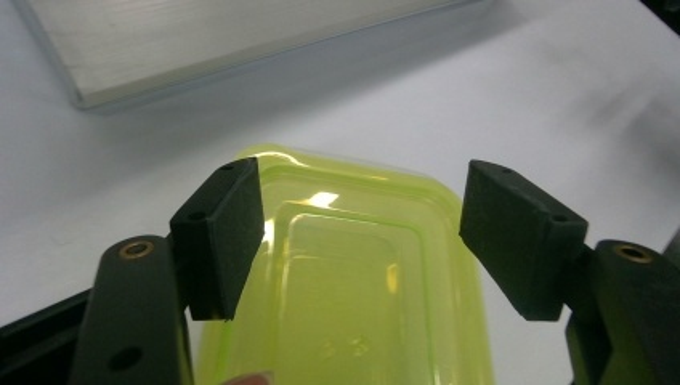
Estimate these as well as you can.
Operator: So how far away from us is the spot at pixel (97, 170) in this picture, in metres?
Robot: 0.172 m
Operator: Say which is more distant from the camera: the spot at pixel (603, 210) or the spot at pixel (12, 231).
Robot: the spot at pixel (603, 210)
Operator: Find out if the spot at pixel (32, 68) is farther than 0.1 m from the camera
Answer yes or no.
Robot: yes
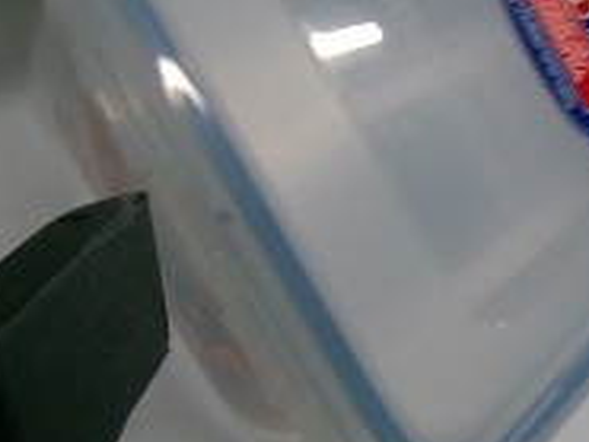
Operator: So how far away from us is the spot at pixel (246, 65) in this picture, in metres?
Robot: 0.108 m
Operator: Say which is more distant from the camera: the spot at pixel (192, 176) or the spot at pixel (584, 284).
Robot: the spot at pixel (584, 284)
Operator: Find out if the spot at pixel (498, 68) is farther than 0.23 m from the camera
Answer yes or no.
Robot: no
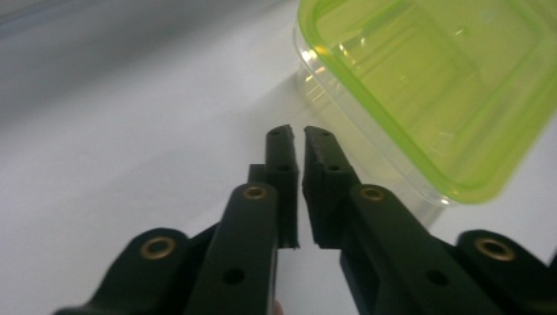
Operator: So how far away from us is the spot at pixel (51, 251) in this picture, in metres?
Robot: 0.111 m
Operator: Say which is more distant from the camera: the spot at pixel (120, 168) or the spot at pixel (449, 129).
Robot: the spot at pixel (449, 129)
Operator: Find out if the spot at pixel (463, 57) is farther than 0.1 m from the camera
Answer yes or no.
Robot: yes
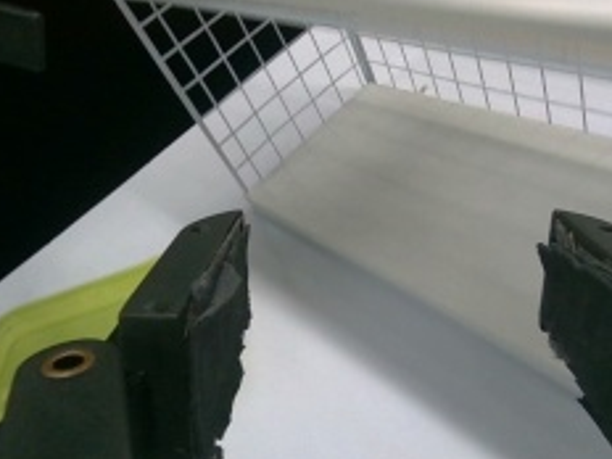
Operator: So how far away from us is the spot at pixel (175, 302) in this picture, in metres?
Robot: 0.073 m
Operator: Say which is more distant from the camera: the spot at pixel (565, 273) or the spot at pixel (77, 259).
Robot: the spot at pixel (77, 259)
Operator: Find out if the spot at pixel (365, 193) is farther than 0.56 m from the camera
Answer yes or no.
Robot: no
